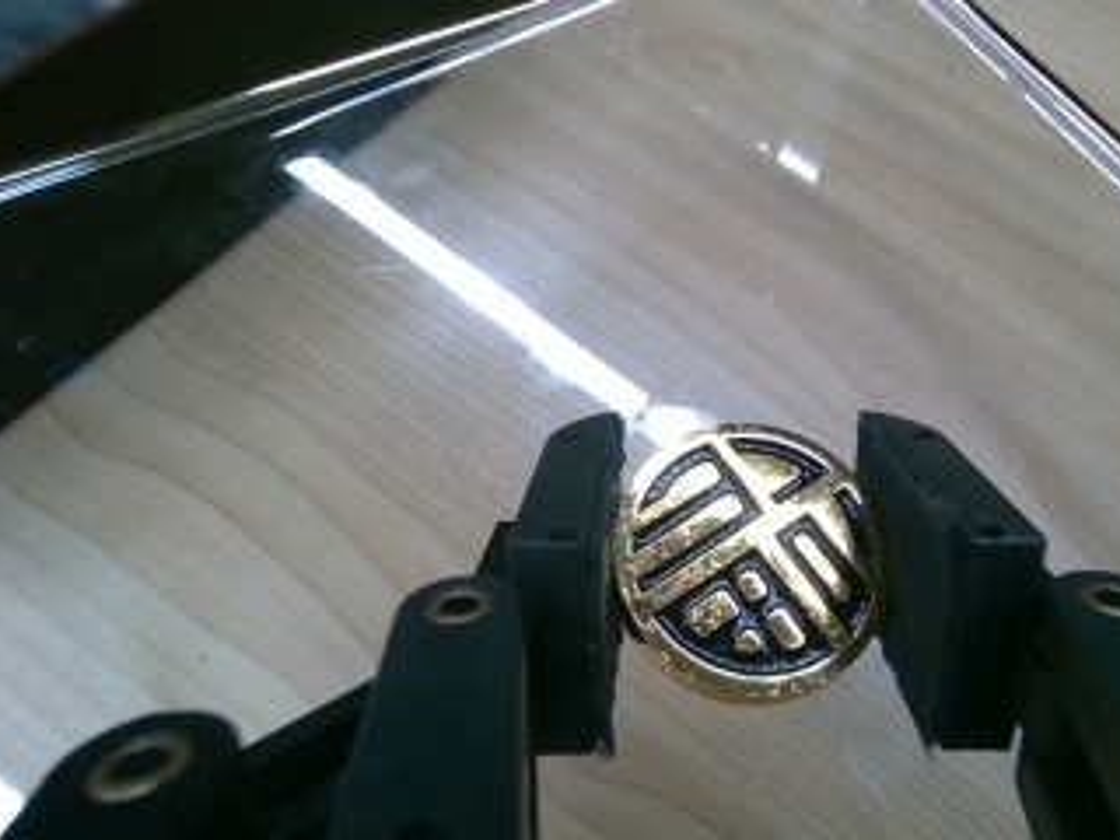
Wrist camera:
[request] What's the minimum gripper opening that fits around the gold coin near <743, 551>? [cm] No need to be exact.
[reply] 3
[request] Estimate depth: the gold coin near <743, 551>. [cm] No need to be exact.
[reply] 9
